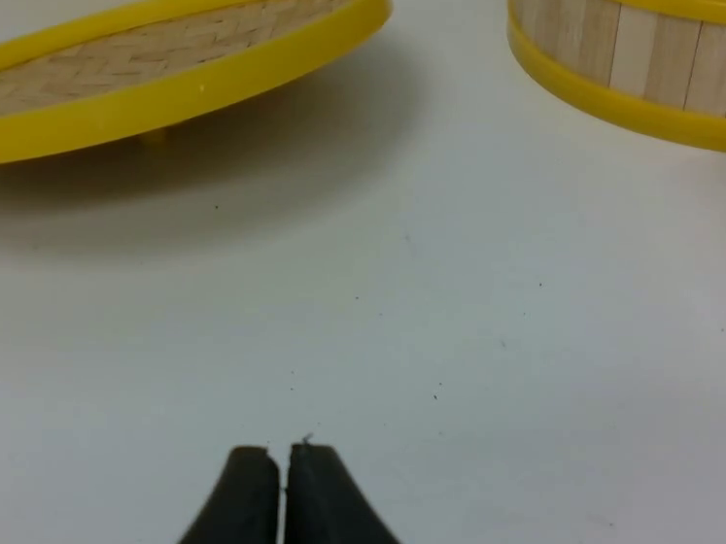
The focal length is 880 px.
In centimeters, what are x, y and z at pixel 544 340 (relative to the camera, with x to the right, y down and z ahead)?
(6.6, 2.5, 33.1)

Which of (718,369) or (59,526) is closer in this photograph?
(59,526)

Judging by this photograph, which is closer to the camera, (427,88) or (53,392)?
(53,392)

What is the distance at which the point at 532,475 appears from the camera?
0.288m

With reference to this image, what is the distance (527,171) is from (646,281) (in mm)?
81

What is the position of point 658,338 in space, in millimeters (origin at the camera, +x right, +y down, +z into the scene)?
(106, 24, 332)

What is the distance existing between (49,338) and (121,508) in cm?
8.7

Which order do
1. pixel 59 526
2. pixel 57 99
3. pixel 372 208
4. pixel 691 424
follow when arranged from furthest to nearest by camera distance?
1. pixel 57 99
2. pixel 372 208
3. pixel 691 424
4. pixel 59 526

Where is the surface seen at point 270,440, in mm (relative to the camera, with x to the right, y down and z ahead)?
(-31, 58, 297)

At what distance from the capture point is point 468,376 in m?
0.319

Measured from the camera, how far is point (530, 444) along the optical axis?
0.975 feet

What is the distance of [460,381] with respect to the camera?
1.041ft

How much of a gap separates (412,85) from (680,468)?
252 millimetres

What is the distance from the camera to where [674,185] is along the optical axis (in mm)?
397

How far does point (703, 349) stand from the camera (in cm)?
32.8

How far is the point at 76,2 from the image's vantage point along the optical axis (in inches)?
21.29

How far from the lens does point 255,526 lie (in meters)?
0.091

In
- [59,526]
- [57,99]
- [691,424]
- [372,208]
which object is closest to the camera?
[59,526]

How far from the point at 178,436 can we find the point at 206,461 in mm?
15

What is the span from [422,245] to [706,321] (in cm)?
10.9

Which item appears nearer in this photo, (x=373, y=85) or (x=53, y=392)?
(x=53, y=392)

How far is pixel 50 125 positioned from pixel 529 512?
0.680 ft

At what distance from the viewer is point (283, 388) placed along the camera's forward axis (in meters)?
0.314
